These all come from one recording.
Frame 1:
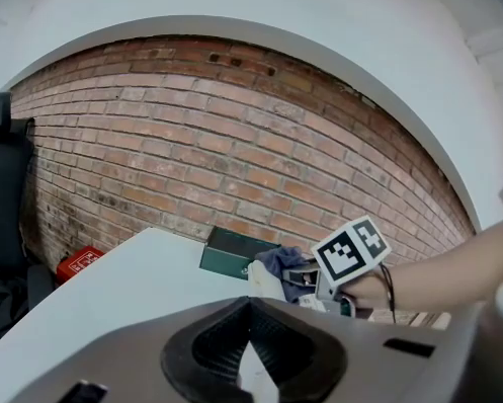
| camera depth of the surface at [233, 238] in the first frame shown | 47.4 cm |
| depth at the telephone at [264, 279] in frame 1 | 29.0 cm |
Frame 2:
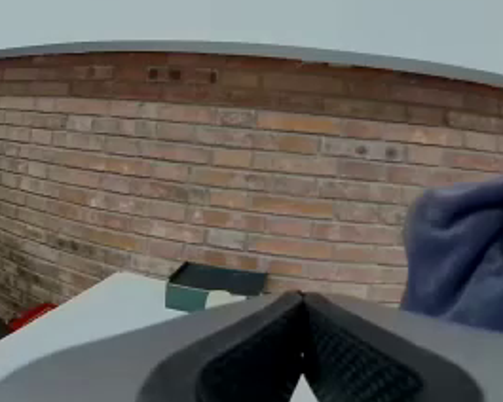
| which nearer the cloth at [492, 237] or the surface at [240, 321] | the surface at [240, 321] |
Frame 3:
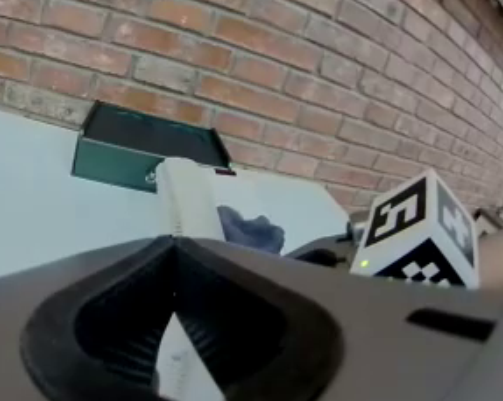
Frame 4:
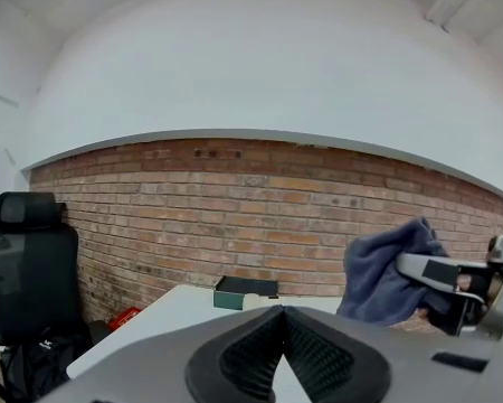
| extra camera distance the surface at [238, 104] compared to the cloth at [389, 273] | 49.7 cm |
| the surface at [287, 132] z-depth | 61.1 cm |
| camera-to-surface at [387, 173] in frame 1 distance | 50.6 cm |
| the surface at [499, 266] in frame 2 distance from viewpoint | 13.8 cm |
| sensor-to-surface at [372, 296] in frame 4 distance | 14.8 cm |
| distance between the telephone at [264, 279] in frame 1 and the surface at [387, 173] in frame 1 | 63.7 cm |
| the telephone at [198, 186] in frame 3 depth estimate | 32.9 cm |
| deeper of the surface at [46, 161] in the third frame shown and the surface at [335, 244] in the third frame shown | the surface at [46, 161] in the third frame shown |
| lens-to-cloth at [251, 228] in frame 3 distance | 31.1 cm |
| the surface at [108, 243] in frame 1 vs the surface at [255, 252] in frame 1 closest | the surface at [255, 252] in frame 1 |
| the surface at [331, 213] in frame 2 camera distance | 78.5 cm |
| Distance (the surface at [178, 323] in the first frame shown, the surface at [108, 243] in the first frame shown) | 75.5 cm |
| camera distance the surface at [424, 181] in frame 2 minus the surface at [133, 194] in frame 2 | -16.8 cm |
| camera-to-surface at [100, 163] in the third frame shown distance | 34.7 cm |
